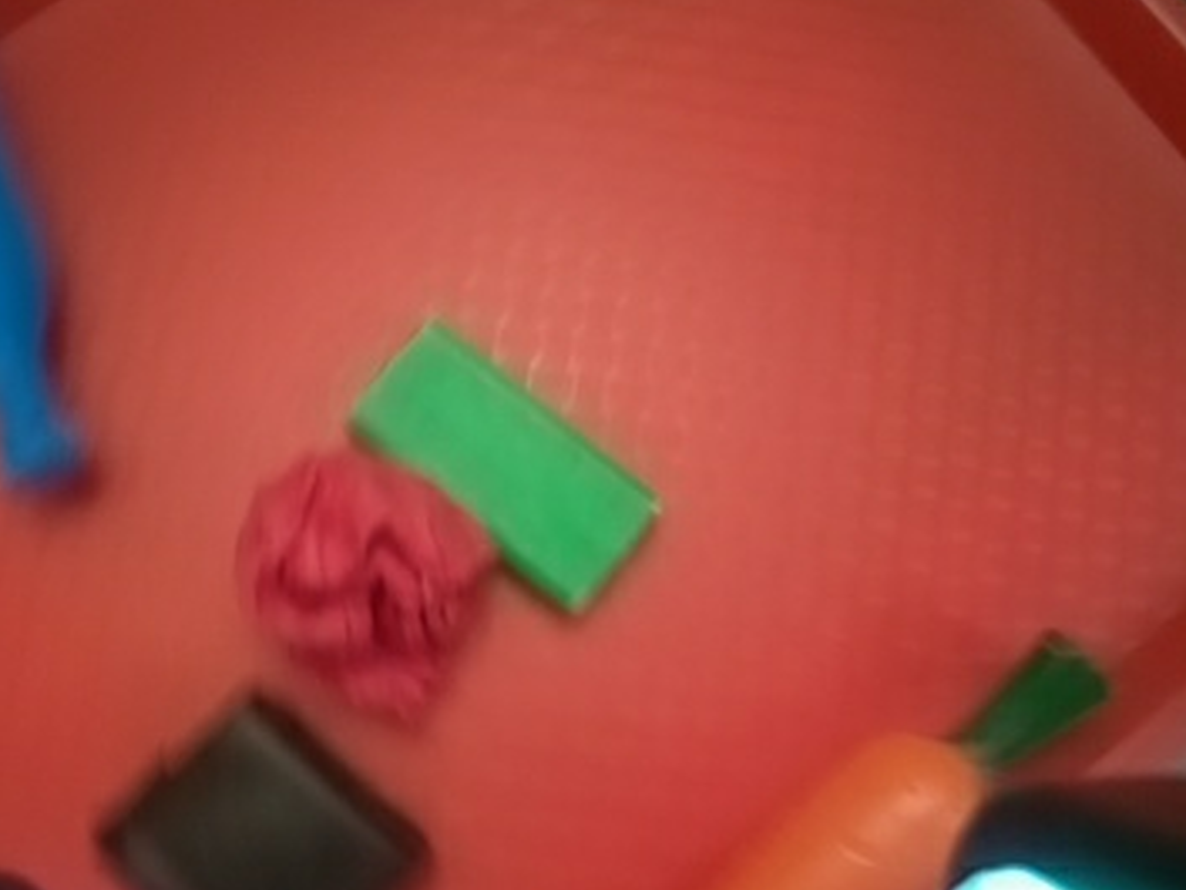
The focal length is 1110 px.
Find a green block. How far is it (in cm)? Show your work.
Location: (445, 414)
Edge pixels: (383, 370), (619, 559)
Apparent size = sqrt((619 - 383)**2 + (559 - 370)**2) = 302 px
True size ~ 6.0 cm
Depth = focal length * true size / apparent size = 1110 * 6.0 / 302 = 22.1 cm
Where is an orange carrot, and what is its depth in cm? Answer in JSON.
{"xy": [858, 858], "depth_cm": 20.3}
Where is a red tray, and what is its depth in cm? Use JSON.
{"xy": [656, 35], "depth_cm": 25.1}
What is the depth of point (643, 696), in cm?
22.5
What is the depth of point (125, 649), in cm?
22.8
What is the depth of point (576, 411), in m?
0.236
